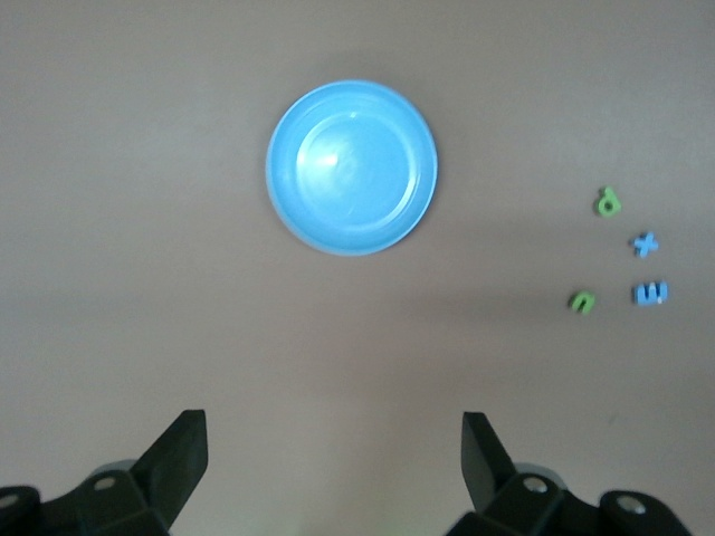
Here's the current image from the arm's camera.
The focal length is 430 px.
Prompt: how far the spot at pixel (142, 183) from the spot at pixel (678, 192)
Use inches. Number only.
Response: 26.0

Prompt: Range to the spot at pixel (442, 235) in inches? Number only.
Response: 21.3

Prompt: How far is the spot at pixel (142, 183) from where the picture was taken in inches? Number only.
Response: 21.3

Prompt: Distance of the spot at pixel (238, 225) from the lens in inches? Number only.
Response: 21.6

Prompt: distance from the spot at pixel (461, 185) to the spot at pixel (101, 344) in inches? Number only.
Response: 20.7

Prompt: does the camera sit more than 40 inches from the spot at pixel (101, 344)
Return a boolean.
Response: False

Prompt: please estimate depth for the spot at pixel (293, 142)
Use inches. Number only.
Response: 20.2

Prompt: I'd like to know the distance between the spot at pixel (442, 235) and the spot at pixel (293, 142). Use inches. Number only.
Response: 8.4

